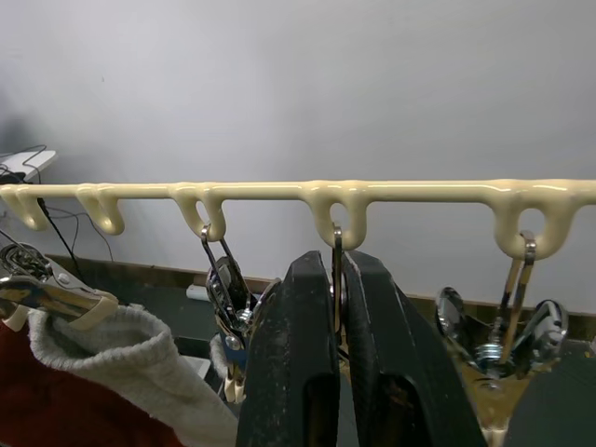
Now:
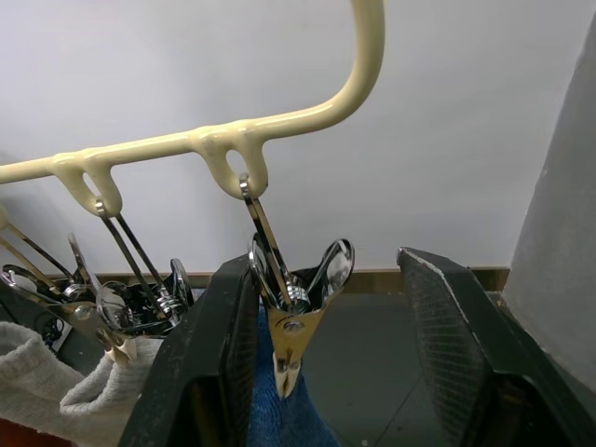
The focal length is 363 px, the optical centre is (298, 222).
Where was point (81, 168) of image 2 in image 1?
moved
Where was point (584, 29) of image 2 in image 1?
out of view
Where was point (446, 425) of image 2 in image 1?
on the gripper
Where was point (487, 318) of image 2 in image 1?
on the gripper
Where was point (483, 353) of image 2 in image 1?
on the gripper
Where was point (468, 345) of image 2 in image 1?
on the gripper
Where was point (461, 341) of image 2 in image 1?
on the gripper
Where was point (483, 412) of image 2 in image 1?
on the gripper
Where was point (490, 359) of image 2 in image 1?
on the gripper
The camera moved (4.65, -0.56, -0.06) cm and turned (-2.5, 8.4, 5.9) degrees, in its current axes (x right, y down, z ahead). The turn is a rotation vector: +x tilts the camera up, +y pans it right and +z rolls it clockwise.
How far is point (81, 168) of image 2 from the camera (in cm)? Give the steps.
Match in image 1: it moved, so can't triangulate
Estimated depth ≈ 12.2 cm
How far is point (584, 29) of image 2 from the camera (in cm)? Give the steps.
Match in image 1: out of view, so can't triangulate
Estimated depth ≈ 61.8 cm
